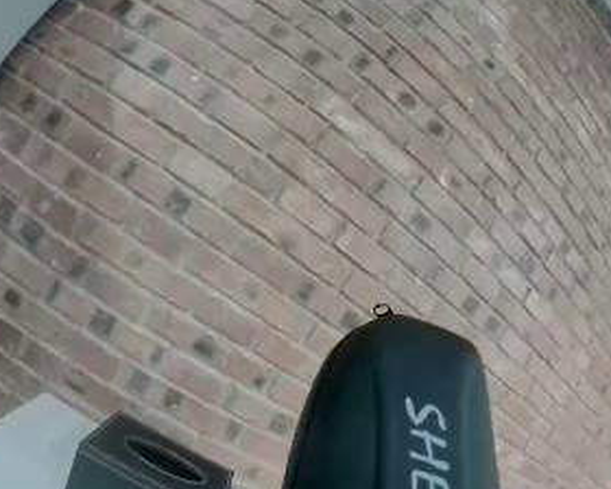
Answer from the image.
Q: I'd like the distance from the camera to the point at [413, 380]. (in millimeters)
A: 97 mm
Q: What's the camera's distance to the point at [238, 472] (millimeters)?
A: 531 mm
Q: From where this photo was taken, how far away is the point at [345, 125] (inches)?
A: 24.5 in
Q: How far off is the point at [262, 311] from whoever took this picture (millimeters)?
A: 572 mm
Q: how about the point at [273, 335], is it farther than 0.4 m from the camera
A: yes
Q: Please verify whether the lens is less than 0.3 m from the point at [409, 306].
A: no
